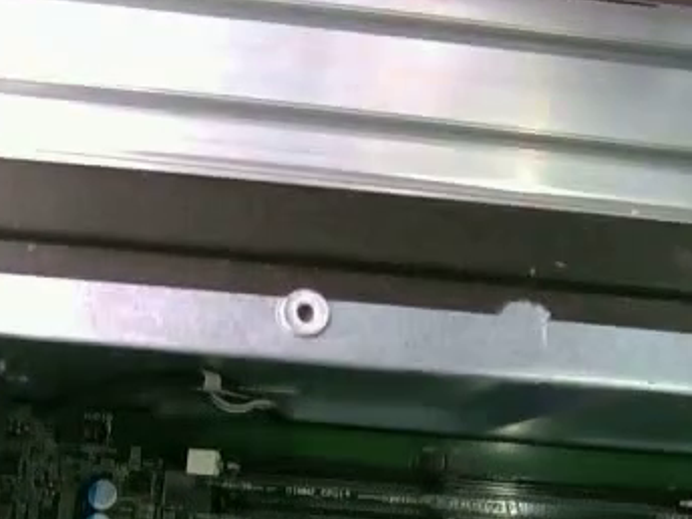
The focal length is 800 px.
Looking at the point at (169, 11) and the point at (463, 206), what sits nearer the lens is the point at (463, 206).
When the point at (338, 369) and the point at (415, 119) are compared by distance to the camera, the closer is the point at (338, 369).
Seen from the camera, the point at (457, 284) lies at a depth of 3 inches.
The nearer to the camera, of the point at (614, 61) and the point at (123, 210), is the point at (123, 210).
The Euclidean distance from the point at (123, 210) to the point at (338, 369) measures 1 inch.
